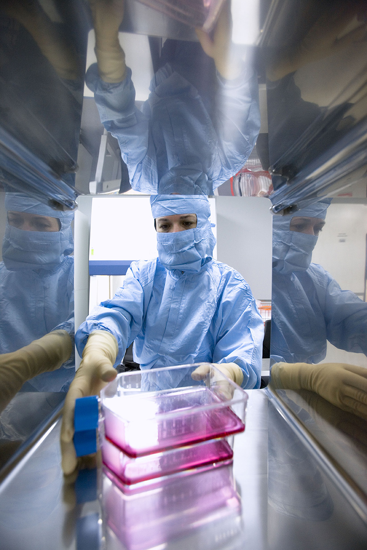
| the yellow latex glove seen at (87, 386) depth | 51.7 cm |
